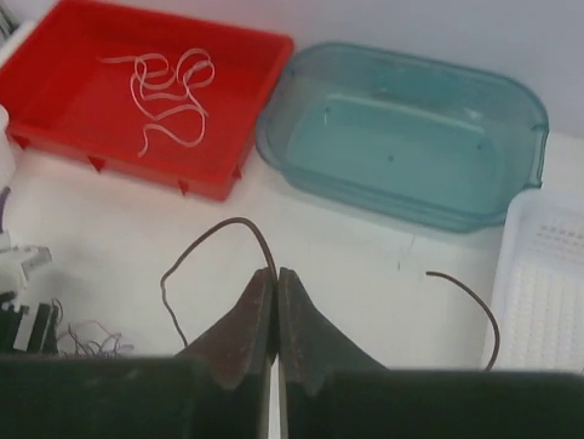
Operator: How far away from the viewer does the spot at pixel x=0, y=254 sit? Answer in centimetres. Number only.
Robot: 43.9
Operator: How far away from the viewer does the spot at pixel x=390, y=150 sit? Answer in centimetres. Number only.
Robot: 72.3
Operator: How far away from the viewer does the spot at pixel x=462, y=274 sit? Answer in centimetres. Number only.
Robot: 61.6
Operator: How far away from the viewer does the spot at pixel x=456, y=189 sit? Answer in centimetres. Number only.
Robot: 68.3
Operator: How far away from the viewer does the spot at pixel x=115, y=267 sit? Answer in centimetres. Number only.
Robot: 64.1
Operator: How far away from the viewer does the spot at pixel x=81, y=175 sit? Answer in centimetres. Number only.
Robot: 72.1
